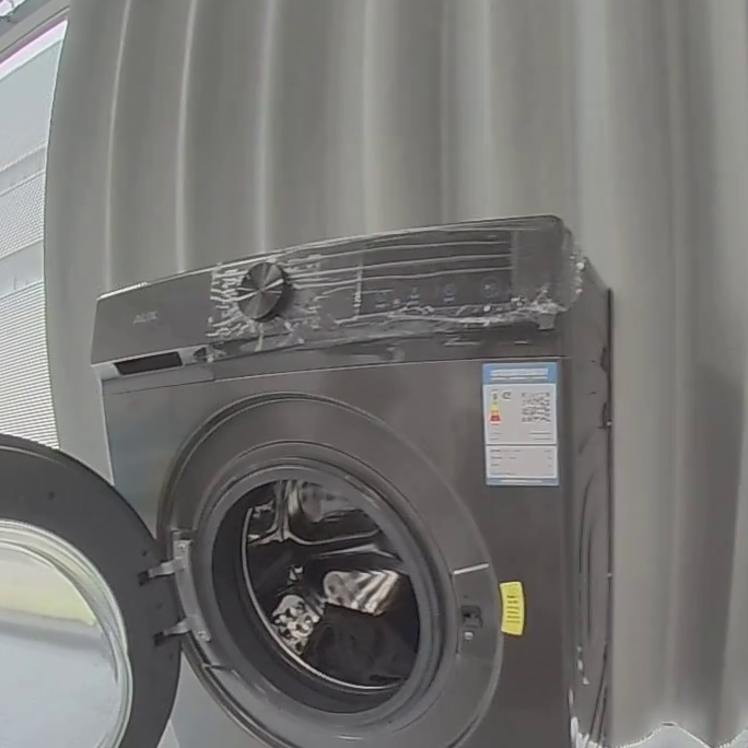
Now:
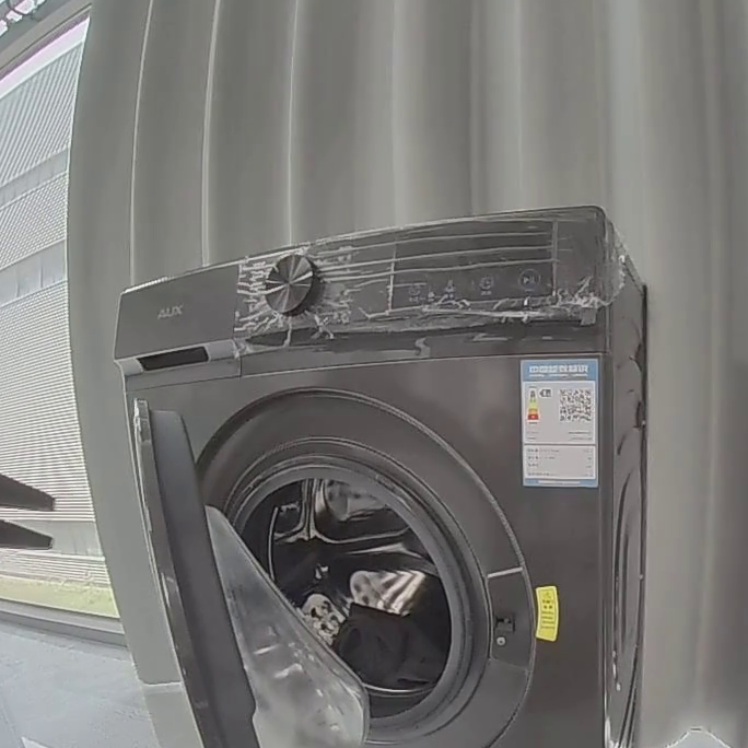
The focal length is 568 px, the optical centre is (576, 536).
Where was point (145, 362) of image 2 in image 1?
[121, 367]
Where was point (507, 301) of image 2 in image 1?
[469, 307]
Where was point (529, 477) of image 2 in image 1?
[492, 476]
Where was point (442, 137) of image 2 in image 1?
[413, 144]
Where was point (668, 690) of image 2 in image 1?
[639, 686]
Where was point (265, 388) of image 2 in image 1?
[238, 393]
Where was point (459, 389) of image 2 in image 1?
[428, 393]
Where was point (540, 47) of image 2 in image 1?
[509, 56]
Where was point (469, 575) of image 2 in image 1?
[437, 573]
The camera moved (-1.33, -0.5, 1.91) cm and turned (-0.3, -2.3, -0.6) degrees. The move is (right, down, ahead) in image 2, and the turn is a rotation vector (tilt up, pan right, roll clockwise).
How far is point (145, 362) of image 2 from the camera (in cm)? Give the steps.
Same point in image 1: (121, 367)
Lens distortion: too large to triangulate
Depth ≈ 54.7 cm
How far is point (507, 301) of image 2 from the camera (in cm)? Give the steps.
Same point in image 1: (469, 307)
Lens distortion: too large to triangulate
Depth ≈ 44.9 cm
